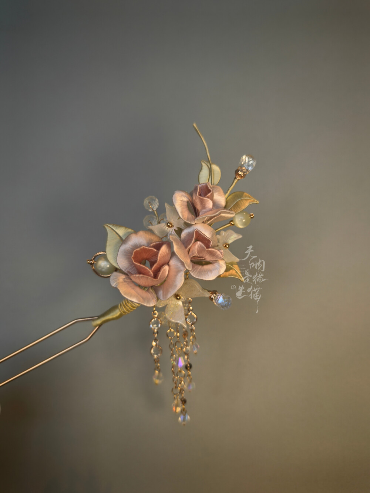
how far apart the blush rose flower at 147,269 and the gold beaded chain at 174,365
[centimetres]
7.3 cm.
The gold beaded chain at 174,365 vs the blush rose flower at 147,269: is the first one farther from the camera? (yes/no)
Yes.
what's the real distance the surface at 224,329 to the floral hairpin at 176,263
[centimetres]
13.7 cm.
